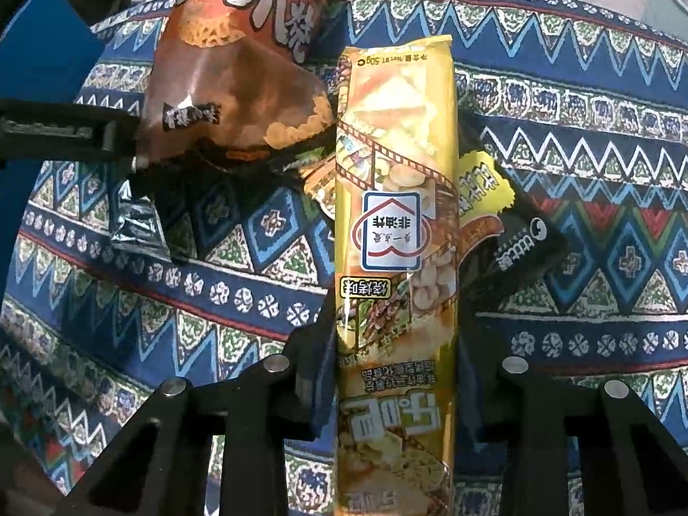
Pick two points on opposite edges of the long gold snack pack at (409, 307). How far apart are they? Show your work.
Actual size ≈ 3.5 cm
Opposite edges: (337, 307), (456, 307)
Size in the image = 456 - 337 = 119 px
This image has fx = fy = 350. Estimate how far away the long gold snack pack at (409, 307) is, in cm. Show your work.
Depth = focal length × actual size / size in the image = 350 × 3.5 / 119 = 10.3 cm
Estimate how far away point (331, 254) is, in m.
0.157
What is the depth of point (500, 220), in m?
0.133
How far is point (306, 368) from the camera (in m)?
0.078
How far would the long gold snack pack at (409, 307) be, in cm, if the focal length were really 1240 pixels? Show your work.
Depth = focal length × actual size / size in the image = 1240 × 3.5 / 119 = 36.5 cm
